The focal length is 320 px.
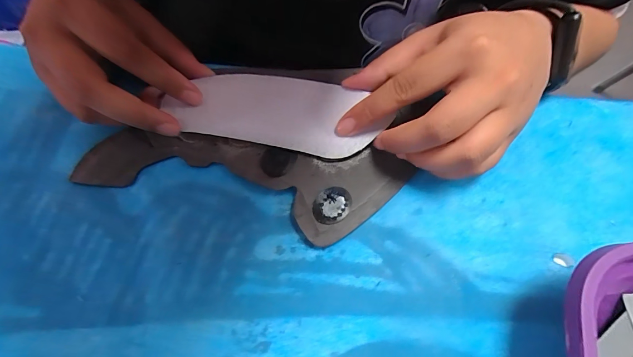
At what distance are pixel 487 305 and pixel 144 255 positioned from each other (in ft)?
0.607

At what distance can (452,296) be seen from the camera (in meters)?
0.163

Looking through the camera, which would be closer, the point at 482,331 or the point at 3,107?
the point at 482,331

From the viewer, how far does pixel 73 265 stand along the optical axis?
172 mm

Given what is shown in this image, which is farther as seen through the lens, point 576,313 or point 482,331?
point 482,331

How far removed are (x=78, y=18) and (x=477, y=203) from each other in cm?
24.1

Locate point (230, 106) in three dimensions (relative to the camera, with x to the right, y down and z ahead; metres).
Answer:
(-0.055, -0.046, 0.202)

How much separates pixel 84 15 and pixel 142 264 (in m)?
0.134

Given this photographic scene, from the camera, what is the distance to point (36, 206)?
18.6 centimetres

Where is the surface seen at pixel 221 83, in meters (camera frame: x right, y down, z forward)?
(-0.063, -0.062, 0.208)

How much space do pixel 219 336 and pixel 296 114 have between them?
5.16 inches

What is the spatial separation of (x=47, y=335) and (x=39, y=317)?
11mm

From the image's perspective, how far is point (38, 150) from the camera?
20.3 cm

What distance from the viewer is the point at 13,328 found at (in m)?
0.158

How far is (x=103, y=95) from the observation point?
0.166 meters

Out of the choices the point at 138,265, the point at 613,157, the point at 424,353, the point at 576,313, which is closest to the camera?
the point at 576,313

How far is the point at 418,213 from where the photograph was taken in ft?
0.606

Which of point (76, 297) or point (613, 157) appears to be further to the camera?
point (613, 157)

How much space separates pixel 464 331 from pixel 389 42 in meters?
0.222

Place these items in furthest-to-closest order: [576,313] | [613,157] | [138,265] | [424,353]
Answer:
[613,157], [138,265], [424,353], [576,313]

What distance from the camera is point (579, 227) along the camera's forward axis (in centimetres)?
18.0

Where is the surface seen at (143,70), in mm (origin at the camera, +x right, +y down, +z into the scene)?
(-96, -60, 176)

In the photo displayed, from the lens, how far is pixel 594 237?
7.06 inches
